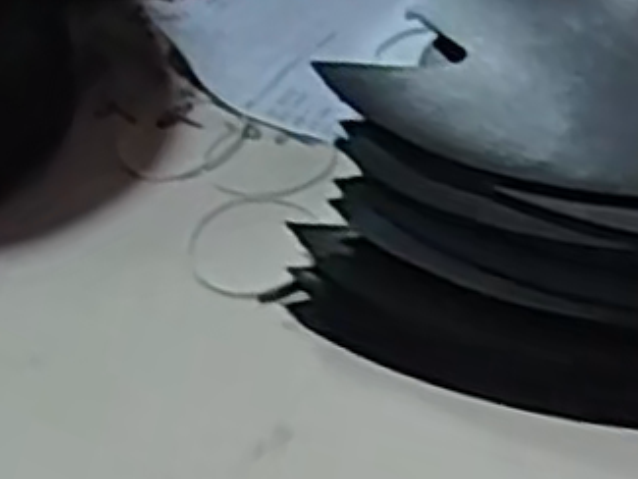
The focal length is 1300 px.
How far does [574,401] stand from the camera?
40.1cm

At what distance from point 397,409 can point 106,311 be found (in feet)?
0.370

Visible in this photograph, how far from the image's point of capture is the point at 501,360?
1.346 ft

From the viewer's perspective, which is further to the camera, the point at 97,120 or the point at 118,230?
the point at 97,120

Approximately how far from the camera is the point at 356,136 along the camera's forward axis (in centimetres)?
45.3

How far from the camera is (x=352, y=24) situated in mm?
598

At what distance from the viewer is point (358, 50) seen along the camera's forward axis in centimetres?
59.1

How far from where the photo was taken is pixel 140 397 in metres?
0.432

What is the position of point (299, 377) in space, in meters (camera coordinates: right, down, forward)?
(-0.006, 0.045, 0.426)

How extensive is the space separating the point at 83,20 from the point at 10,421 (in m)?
0.247

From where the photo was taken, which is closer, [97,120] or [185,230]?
[185,230]

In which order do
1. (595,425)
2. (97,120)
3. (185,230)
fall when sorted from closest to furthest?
(595,425) → (185,230) → (97,120)

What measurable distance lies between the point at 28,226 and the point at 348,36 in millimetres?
180

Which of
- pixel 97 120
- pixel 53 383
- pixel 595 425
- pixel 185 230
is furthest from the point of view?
pixel 97 120

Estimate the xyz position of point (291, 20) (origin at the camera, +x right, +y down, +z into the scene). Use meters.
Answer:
(-0.013, -0.101, 0.598)

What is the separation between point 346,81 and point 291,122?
0.222 feet

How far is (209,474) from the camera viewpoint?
40.3cm

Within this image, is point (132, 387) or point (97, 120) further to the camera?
point (97, 120)

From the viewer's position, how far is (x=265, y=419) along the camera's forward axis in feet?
1.358

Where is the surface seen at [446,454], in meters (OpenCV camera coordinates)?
(0.039, 0.065, 0.399)

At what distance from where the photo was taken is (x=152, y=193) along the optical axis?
19.97 inches

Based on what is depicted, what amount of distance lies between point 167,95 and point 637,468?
0.867ft

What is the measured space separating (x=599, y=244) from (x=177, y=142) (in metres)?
0.197
